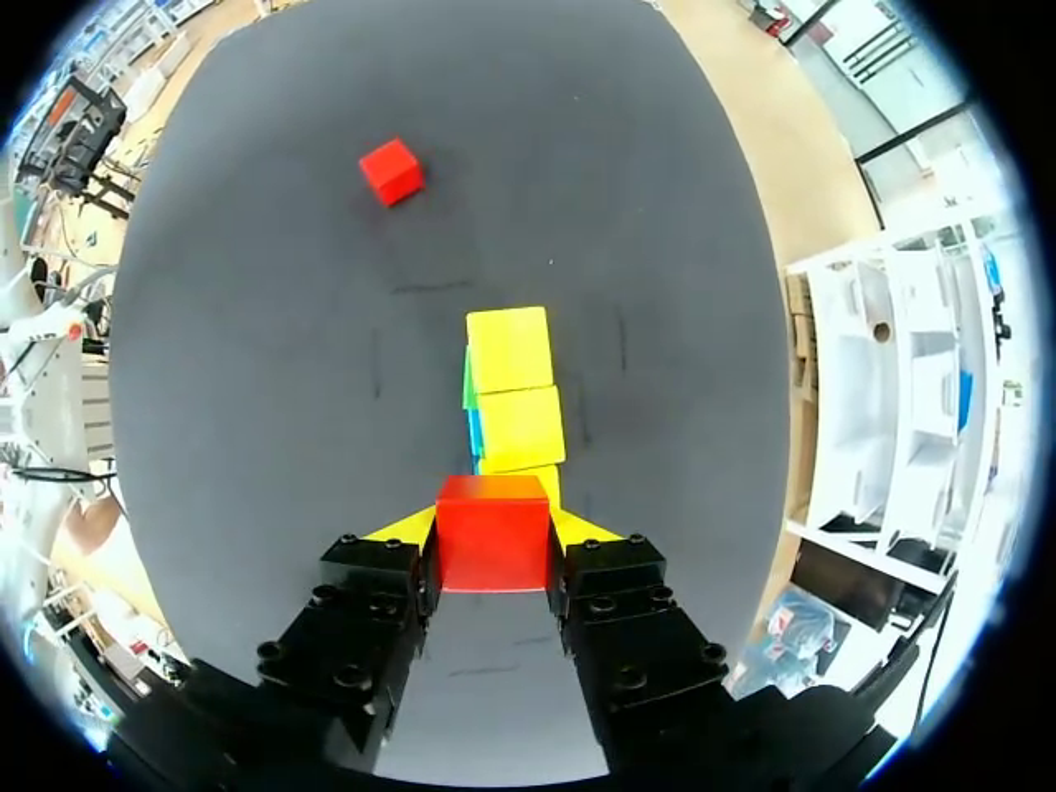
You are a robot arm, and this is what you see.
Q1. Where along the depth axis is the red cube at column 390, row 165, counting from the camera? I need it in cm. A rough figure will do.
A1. 18

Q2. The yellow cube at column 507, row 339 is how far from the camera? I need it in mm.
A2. 130

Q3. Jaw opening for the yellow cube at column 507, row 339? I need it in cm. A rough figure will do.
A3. 3

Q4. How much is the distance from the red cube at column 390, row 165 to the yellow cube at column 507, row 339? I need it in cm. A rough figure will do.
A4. 15

